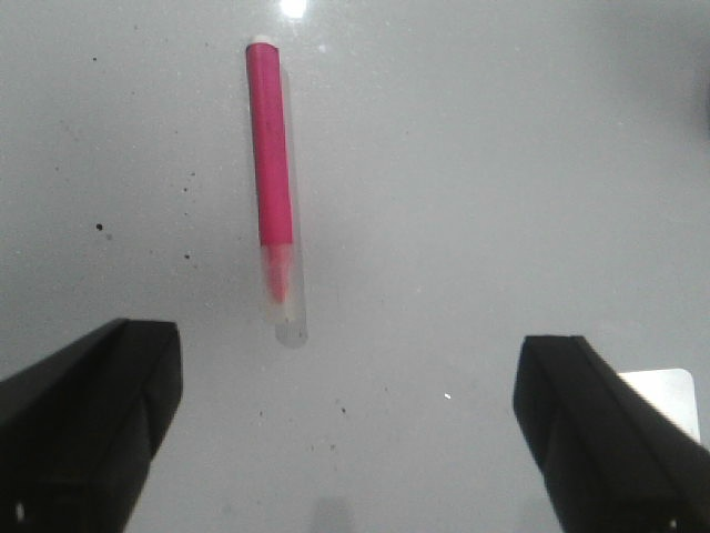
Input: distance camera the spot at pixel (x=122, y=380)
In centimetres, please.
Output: 9.4
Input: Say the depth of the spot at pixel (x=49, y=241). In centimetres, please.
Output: 26.6
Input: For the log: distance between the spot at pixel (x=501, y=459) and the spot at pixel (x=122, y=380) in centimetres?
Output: 19.8
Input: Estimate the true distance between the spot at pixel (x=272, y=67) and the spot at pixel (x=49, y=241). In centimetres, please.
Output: 13.6
